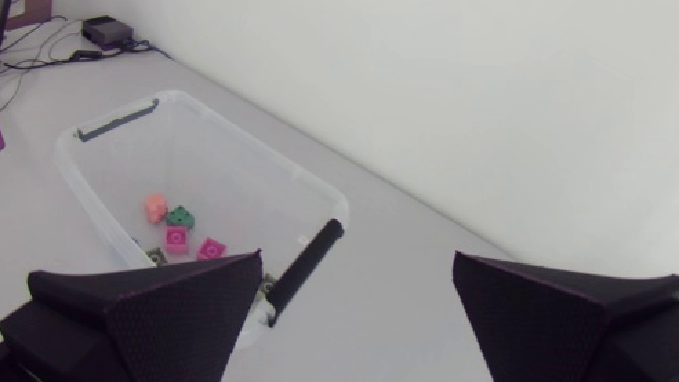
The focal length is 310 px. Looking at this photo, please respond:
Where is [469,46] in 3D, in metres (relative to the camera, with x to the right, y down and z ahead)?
(0.231, -0.260, 0.486)

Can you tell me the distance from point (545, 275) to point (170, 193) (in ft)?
1.548

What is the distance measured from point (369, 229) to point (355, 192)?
0.096m

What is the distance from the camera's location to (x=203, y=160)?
37.5 centimetres

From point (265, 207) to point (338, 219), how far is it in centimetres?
10.6

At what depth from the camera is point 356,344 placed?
38.2cm

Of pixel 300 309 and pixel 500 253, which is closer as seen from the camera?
pixel 300 309

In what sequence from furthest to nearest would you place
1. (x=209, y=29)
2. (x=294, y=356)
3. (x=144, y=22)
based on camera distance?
1. (x=144, y=22)
2. (x=209, y=29)
3. (x=294, y=356)

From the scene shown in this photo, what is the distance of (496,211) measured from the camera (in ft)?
2.035

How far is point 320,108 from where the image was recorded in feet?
2.221

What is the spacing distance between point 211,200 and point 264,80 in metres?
0.407

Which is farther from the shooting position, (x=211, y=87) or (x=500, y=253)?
(x=211, y=87)

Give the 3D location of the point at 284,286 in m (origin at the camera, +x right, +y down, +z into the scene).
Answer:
(-0.039, 0.067, 0.214)

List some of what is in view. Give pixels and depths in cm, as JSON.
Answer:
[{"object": "container", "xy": [257, 148], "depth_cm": 33.4}, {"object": "orange brick", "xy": [155, 206], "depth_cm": 39.1}]

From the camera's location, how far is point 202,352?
0.074 meters

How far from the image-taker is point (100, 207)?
0.199 meters

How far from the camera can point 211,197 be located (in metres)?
0.398

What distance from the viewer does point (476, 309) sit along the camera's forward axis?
9.3 cm
